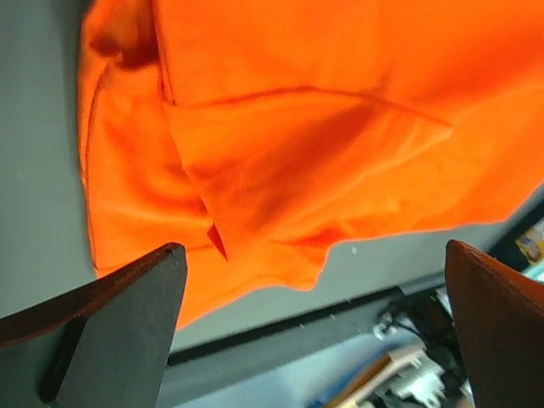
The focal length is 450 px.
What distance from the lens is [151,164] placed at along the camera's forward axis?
0.217 meters

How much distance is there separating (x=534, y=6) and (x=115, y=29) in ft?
0.778

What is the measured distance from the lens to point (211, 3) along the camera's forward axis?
163 millimetres

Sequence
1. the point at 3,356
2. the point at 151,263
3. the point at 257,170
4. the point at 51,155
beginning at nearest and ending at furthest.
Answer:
the point at 3,356 → the point at 151,263 → the point at 51,155 → the point at 257,170

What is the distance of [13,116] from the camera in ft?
0.571

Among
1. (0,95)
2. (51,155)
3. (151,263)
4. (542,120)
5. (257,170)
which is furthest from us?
(542,120)

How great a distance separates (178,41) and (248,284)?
252mm

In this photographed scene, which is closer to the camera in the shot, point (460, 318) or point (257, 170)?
point (460, 318)

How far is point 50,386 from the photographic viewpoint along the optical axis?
0.078m

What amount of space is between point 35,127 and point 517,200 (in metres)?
0.558

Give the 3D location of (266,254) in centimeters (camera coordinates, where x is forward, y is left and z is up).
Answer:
(34.6, 0.4, -3.9)

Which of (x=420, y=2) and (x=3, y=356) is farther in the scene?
(x=420, y=2)

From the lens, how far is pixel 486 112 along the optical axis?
0.334m

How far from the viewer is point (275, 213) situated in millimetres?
224

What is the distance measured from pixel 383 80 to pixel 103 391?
19.0cm

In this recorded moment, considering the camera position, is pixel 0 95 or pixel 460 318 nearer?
pixel 460 318

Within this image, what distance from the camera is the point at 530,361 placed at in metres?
0.085

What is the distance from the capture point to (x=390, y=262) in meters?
0.529

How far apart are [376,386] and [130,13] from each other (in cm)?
99.7

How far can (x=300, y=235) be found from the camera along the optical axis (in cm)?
34.1

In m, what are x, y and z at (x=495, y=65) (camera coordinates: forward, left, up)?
(0.255, -0.134, 0.083)

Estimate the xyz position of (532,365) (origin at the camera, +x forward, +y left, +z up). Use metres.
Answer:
(0.084, -0.052, -0.032)

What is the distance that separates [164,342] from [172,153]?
10.9 centimetres
